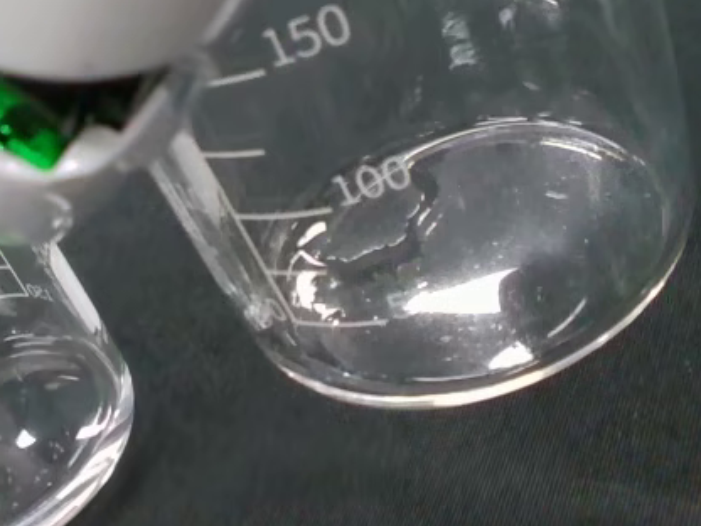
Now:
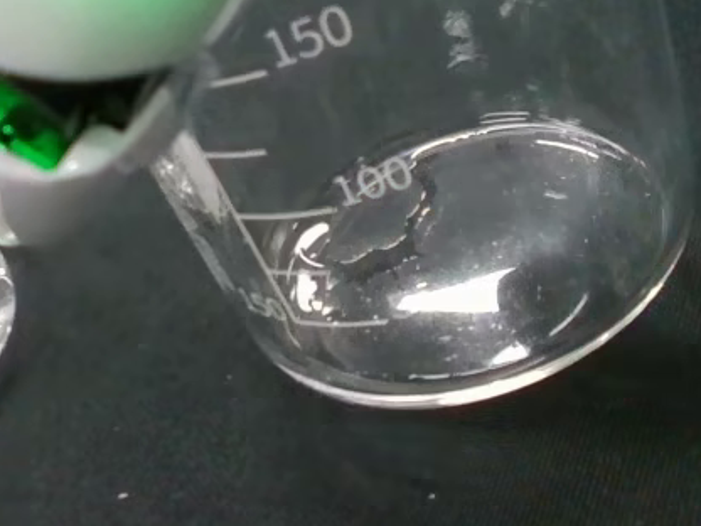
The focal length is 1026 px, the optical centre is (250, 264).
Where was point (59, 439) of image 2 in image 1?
out of view
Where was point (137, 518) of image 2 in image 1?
out of view
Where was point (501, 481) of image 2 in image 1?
out of view
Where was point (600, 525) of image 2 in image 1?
out of view
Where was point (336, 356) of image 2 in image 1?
moved
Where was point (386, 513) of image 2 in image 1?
out of view
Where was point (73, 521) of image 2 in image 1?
out of view
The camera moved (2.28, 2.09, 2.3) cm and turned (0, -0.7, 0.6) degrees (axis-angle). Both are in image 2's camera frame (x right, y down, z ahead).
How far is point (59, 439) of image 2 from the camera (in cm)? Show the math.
Same point in image 1: out of view, so can't triangulate
Depth ~ 16.3 cm
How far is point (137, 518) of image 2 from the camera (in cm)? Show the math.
Same point in image 1: out of view, so can't triangulate
Depth ~ 14.5 cm
